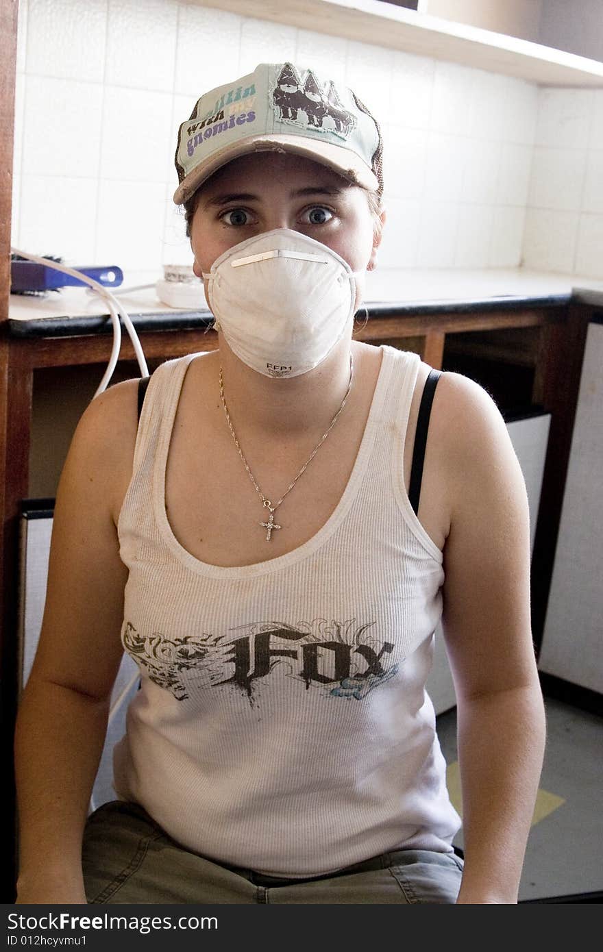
the gold chain necklace @ (290, 485) observed depth: 147 cm
line length the blue tool @ (57, 279) to the woman @ (285, 572): 64 cm
shallower of the blue tool @ (57, 279) and the baseball cap @ (280, 126): The baseball cap
point (88, 515) z-depth: 147 cm
the white dust mask @ (281, 301) distance from lens: 139 cm
3D dist the white dust mask @ (281, 301) to the baseball cap @ (280, 126): 15 cm
